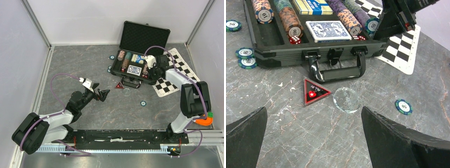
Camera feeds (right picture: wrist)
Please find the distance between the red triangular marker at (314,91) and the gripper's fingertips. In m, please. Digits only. 0.172
